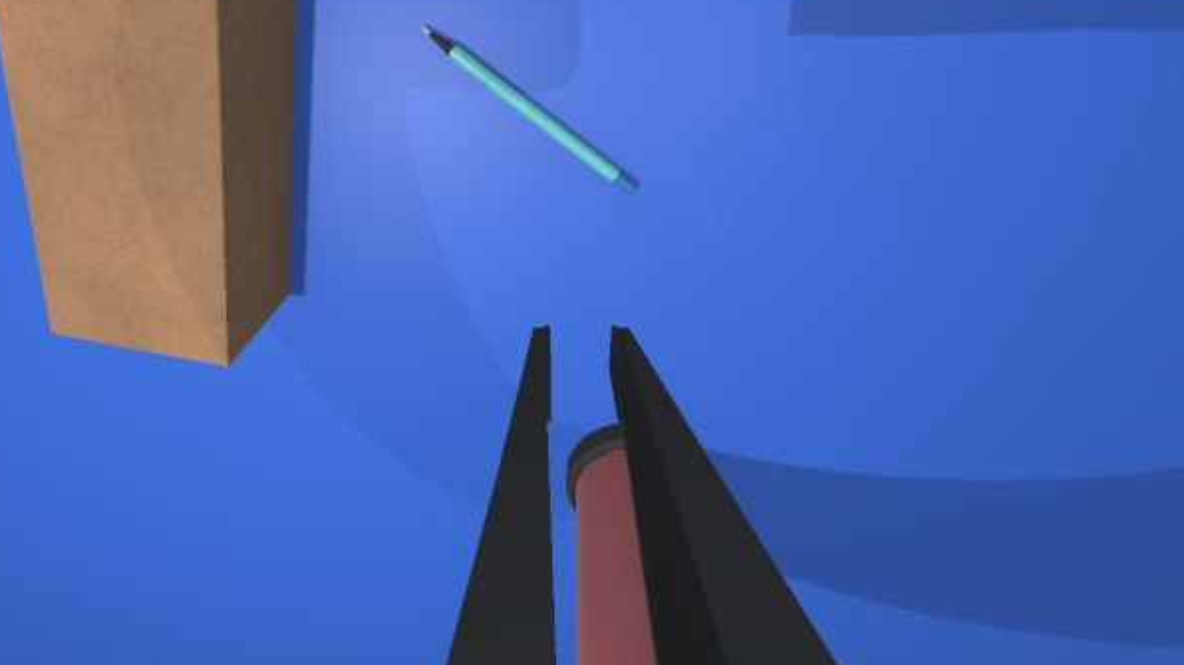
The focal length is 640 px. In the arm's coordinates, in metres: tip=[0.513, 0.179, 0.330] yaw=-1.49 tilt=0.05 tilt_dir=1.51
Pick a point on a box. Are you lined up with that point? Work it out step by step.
Box: at (148, 130)
Going straight down, the gripper lands at: (576, 114)
Gap right in the picture ≈ -0.185 m
Gap up in the picture ≈ 0.007 m (measured in the arm's xy plane; from this camera angle, the point appears below the landing spot)
Picture right, in the arm's axes = (cos(yaw), sin(yaw)) = (cos(-1.49), sin(-1.49)) = (0.081, -0.997)
Picture up, in the arm's axes = (-sin(yaw), cos(yaw)) = (0.997, 0.081)
Move = gap right · picture right + gap up · picture up = -0.185 · (0.081, -0.997) + 0.007 · (0.997, 0.081) = (-0.008, 0.185) m
New position = tip + move = (0.513, 0.179) + (-0.008, 0.185) = (0.505, 0.364) m
Distance to move = √((-0.008)² + 0.185²) = 0.185 m
Lined up (within 0.02 m)? 0.185 ≥ 0.02, so no
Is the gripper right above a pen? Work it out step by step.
Pen: at (533, 114)
Going straight down, the gripper lands at: (576, 114)
Gap right in the picture ≈ -0.023 m
Gap up in the picture ≈ 0.001 m
Picture right, in the arm's axes = (cos(yaw), sin(yaw)) = (cos(-1.49), sin(-1.49)) = (0.081, -0.997)
Picture up, in the arm's axes = (-sin(yaw), cos(yaw)) = (0.997, 0.081)
Move = gap right · picture right + gap up · picture up = -0.023 · (0.081, -0.997) + 0.001 · (0.997, 0.081) = (-0.001, 0.023) m
New position = tip + move = (0.513, 0.179) + (-0.001, 0.023) = (0.512, 0.202) m
Distance to move = √((-0.001)² + 0.023²) = 0.023 m
Lined up (within 0.02 m)? 0.023 ≥ 0.02, so no
